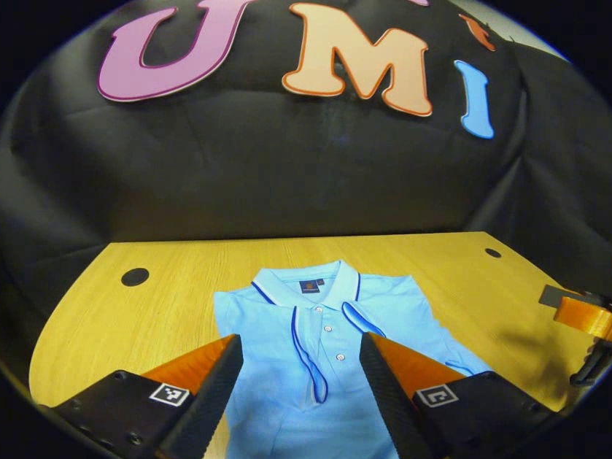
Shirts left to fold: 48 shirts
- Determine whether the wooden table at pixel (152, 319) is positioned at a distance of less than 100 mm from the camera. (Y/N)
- N
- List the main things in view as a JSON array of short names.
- ["light blue polo shirt", "wooden table", "black backdrop", "colourful cut-out letters", "black and orange gripper fingers"]
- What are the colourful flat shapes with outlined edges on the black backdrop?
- Cut-out letters
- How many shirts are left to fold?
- 48 shirts
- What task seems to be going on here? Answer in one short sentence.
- A shirt laid out on a table is being folded.
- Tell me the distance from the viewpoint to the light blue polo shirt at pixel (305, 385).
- approx. 164 mm
